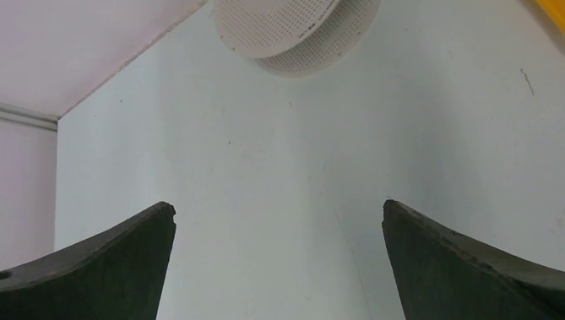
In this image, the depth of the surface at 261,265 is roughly 426 millimeters.
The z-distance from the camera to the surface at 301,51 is 447 millimeters.
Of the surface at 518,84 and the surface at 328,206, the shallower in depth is the surface at 518,84.
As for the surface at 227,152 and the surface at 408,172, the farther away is the surface at 227,152.
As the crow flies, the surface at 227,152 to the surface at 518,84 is 335 millimeters.
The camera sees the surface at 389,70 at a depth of 374 millimeters.
